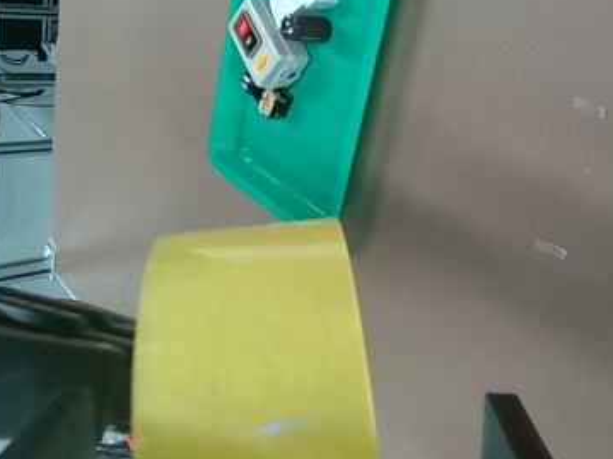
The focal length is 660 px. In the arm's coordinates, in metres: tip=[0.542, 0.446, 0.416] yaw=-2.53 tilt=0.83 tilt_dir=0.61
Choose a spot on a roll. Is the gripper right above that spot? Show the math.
Roll: pixel (258, 395)
Spot straight below the gripper: (295, 406)
Offset right in the image ≈ 0.016 m (as if seen from straight overhead; perspective puts the point's pixel left of the landing spot)
Offset up in the image ≈ 0.016 m
Image right, in the arm's axes = (cos(yaw), sin(yaw)) = (cos(-2.53), sin(-2.53)) = (-0.819, -0.574)
Image up, in the arm's axes = (-sin(yaw), cos(yaw)) = (0.574, -0.819)
Move = offset right × image right + offset up × image up = 0.016 × (-0.819, -0.574) + 0.016 × (0.574, -0.819) = (-0.004, -0.022) m
New position = tip + move = (0.542, 0.446) + (-0.004, -0.022) = (0.538, 0.424) m
Distance to move = √((-0.004)² + (-0.022)²) = 0.022 m
Lined up (within 0.02 m)? 0.022 ≥ 0.02, so no
